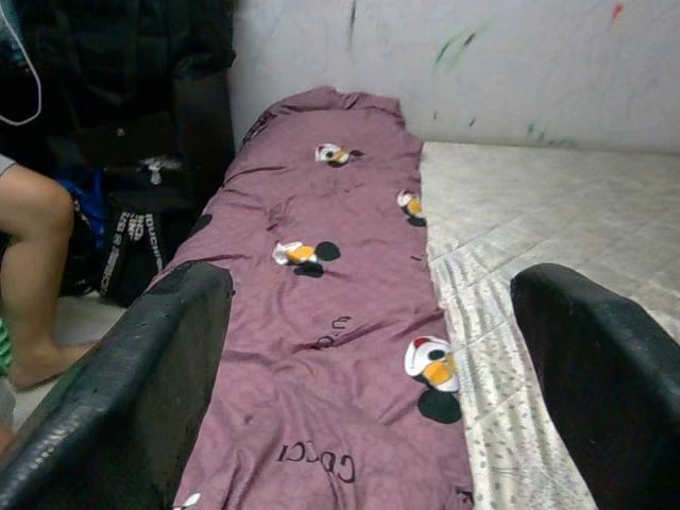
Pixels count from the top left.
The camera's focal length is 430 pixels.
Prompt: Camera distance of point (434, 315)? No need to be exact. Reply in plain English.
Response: Point (434, 315) has a depth from the camera of 66 centimeters.

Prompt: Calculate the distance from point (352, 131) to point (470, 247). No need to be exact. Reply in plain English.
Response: Point (470, 247) lies at a distance from point (352, 131) of about 54 centimeters.

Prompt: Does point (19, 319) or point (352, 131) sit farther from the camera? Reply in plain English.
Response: Seen from the camera, of point (19, 319) and point (352, 131) the further one is point (352, 131).

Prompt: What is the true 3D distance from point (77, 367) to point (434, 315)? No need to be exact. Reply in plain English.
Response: A string stretched from point (77, 367) to point (434, 315) would measure 63 centimeters.

